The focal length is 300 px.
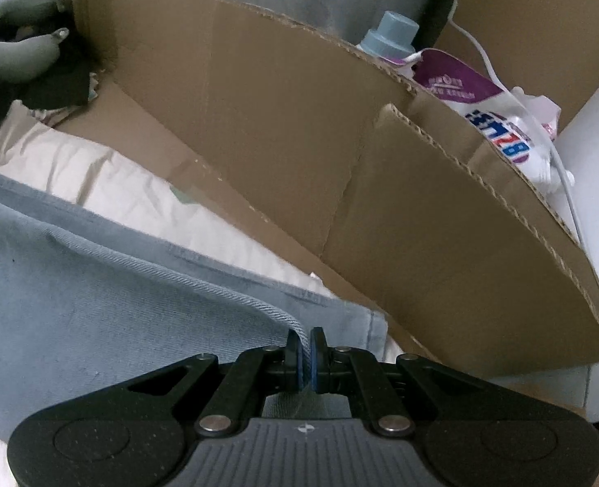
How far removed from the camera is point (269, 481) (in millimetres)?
41

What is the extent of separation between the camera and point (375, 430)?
0.052 meters

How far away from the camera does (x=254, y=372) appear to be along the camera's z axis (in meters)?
0.077

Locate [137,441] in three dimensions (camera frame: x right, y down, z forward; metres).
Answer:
(-0.034, 0.040, 0.046)

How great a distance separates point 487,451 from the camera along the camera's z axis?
40 mm

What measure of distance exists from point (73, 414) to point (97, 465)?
1.9 cm

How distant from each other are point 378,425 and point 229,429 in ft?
0.100

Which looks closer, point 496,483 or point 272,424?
point 496,483

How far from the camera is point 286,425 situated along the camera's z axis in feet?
0.180

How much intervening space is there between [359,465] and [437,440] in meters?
0.016

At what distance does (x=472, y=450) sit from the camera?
4.1 centimetres

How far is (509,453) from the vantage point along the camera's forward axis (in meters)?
0.037

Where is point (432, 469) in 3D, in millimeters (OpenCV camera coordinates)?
(24, 41, 40)

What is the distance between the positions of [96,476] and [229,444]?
28 mm

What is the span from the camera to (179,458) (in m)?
0.044
